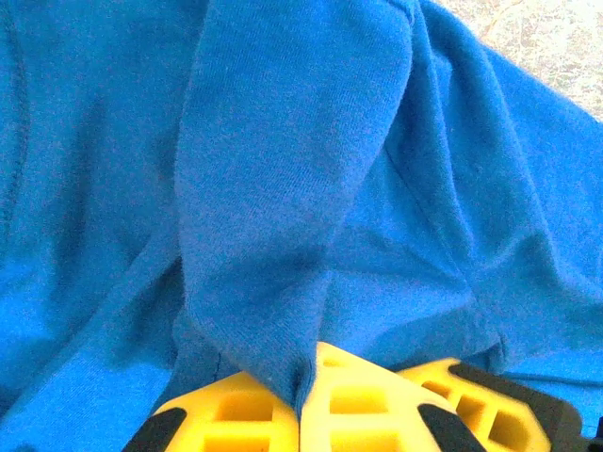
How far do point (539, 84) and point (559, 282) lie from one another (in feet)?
0.295

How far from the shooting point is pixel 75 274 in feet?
0.388

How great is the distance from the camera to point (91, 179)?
116mm

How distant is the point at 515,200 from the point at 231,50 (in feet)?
0.408

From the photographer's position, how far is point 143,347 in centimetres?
12.6

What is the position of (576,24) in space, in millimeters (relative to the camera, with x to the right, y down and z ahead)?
(131, -95, 173)

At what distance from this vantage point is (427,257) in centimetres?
15.2

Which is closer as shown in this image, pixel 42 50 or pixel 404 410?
pixel 404 410

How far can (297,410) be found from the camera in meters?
0.068

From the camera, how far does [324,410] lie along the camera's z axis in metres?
0.066

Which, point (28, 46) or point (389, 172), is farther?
point (389, 172)

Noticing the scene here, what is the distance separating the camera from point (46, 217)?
11.0 centimetres

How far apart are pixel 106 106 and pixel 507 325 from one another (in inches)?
7.20

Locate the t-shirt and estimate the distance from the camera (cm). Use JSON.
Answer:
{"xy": [284, 169], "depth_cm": 10.7}

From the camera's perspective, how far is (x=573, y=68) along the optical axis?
17.8 centimetres

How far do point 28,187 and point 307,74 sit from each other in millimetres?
88

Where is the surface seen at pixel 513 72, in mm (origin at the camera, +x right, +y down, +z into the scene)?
(95, -67, 161)

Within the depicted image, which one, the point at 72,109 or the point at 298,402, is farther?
the point at 72,109
